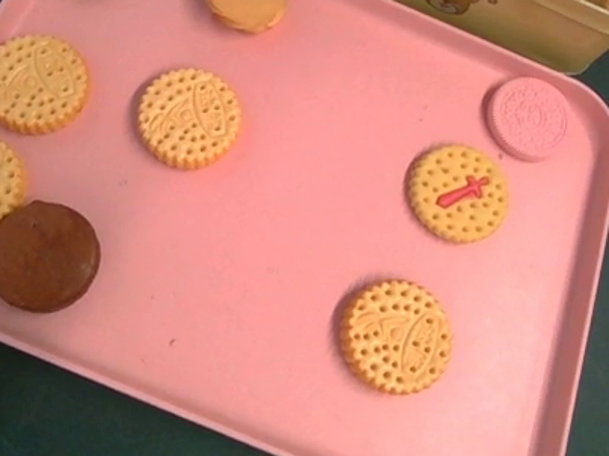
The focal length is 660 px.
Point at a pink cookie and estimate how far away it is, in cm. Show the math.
Location: (525, 104)
Opposite edges: (498, 87), (557, 145)
Span in pixels = √((557 − 498)² + (145 − 87)²) = 83 px
True span ≈ 4.1 cm
Distance from the camera = focal length × true span / span in pixels = 660 × 4.1 / 83 = 32.6 cm
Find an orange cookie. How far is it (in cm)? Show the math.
Location: (397, 330)
Opposite edges: (395, 280), (395, 393)
Span in pixels = 393 − 280 = 113 px
True span ≈ 4.7 cm
Distance from the camera = focal length × true span / span in pixels = 660 × 4.7 / 113 = 27.5 cm
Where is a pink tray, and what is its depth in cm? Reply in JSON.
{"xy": [244, 240], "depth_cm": 29.2}
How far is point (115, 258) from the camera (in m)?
0.280
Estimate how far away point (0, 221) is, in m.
0.269
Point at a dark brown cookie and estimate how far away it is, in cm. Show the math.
Location: (41, 250)
Opposite edges: (34, 310), (51, 203)
Span in pixels = √((51 − 34)² + (310 − 203)²) = 108 px
True span ≈ 4.3 cm
Distance from the camera = focal length × true span / span in pixels = 660 × 4.3 / 108 = 26.3 cm
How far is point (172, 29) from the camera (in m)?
0.322
